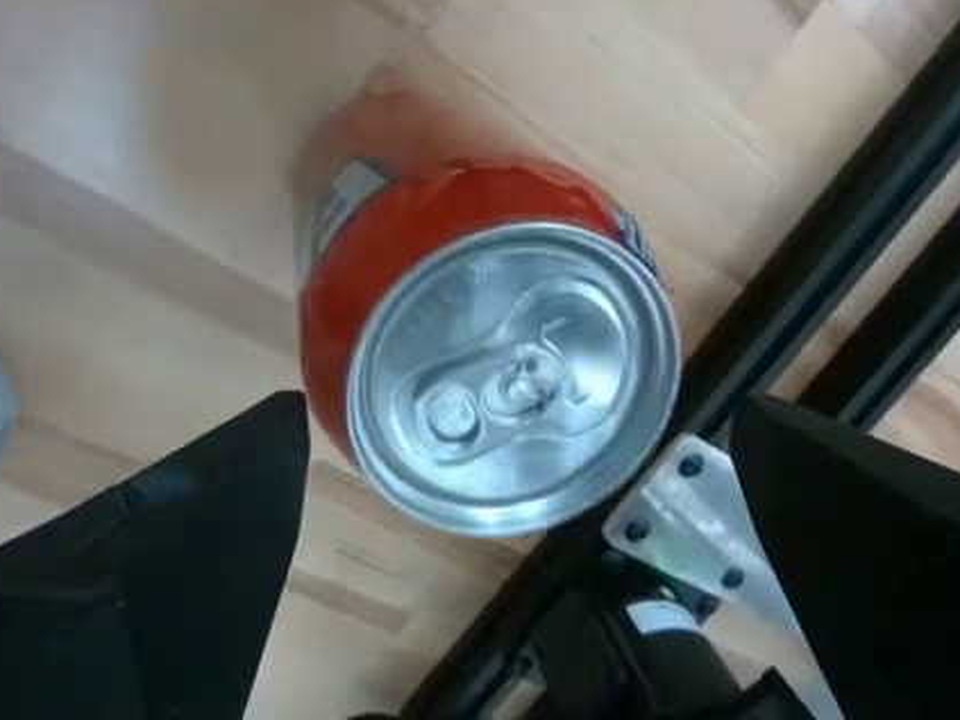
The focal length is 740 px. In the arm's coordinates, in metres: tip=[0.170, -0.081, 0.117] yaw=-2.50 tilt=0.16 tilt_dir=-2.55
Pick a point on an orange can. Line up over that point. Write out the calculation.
Orange can: at (491, 366)
Spot straight below the gripper: (534, 410)
Offset right in the picture: about -0.006 m
Offset up in the picture: about 0.008 m
Picture right, in the arm's axes = (cos(yaw), sin(yaw)) = (cos(-2.50), sin(-2.50)) = (-0.801, -0.598)
Picture up, in the arm's axes = (-sin(yaw), cos(yaw)) = (0.598, -0.801)
Move = offset right * picture right + offset up * picture up = -0.006 * (-0.801, -0.598) + 0.008 * (0.598, -0.801) = (0.010, -0.003) m
Goal = tip + move = (0.170, -0.081) + (0.010, -0.003) = (0.180, -0.084) m
Distance to move = sqrt(0.010^2 + (-0.003)^2) = 0.010 m
Lined up before moving (within 0.02 m)? 0.010 < 0.02, so yes
